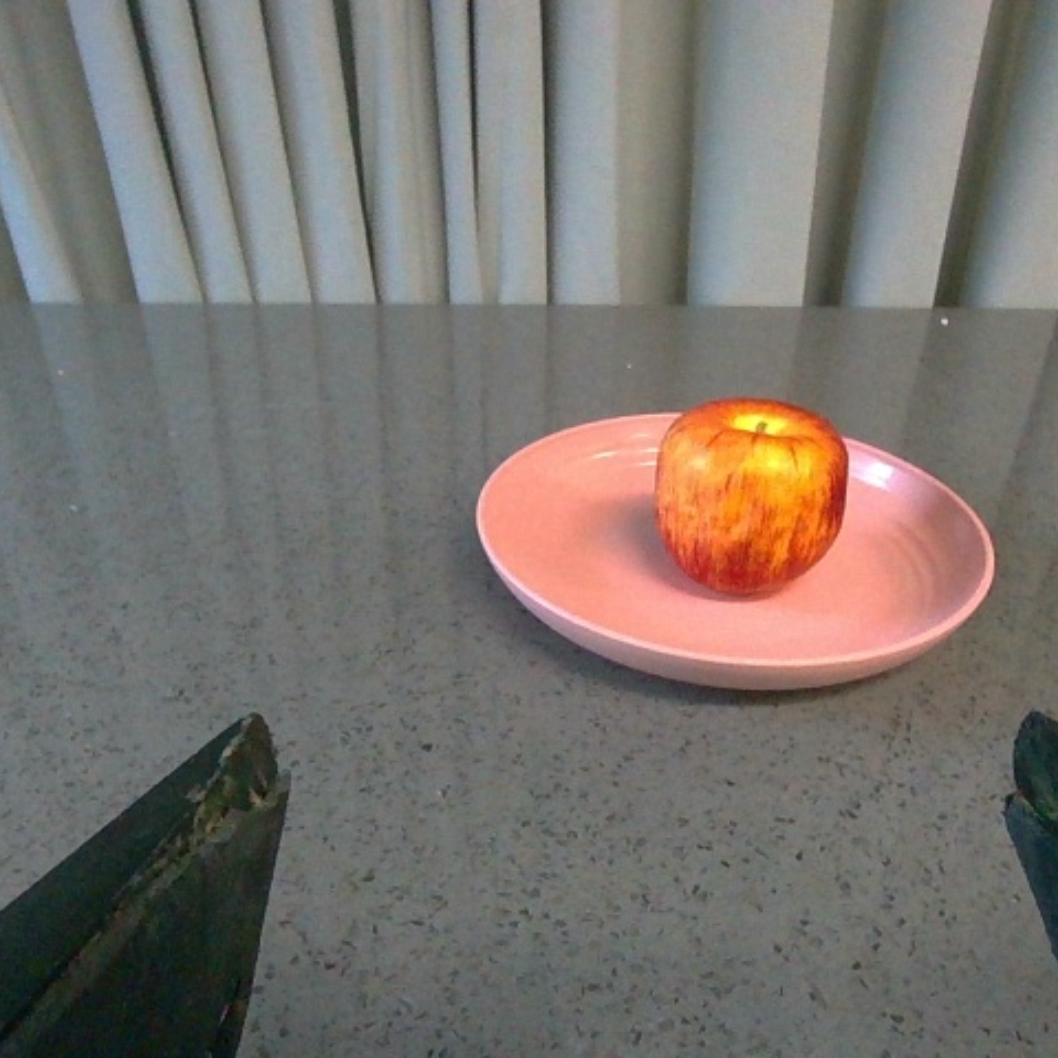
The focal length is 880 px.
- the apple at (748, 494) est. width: 6.6 cm
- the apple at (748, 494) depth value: 29.2 cm
